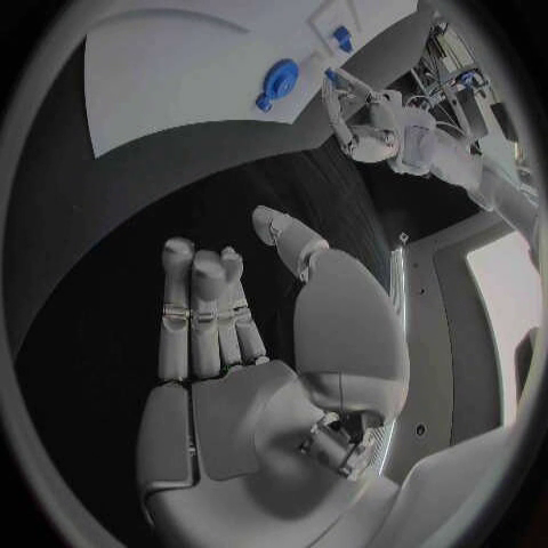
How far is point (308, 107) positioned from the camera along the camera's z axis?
0.302m

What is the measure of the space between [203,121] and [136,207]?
15.6 cm

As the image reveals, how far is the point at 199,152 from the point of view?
0.214m

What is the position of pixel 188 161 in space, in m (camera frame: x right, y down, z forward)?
(-0.138, -0.152, 0.212)

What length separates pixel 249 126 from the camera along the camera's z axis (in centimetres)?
24.5

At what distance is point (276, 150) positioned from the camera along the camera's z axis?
42.8cm

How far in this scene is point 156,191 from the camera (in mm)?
206

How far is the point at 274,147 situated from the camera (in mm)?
405

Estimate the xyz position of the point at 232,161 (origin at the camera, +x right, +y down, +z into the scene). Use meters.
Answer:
(-0.089, -0.211, 0.318)

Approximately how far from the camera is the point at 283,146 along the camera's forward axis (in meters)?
0.439

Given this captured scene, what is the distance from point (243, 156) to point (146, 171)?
24.1 centimetres

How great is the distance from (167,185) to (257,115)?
0.189m

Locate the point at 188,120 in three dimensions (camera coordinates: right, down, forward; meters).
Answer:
(-0.103, -0.156, 0.141)

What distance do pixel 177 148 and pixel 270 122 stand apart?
21.1cm

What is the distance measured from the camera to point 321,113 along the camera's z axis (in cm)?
35.9

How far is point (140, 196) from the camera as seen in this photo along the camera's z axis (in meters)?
0.183
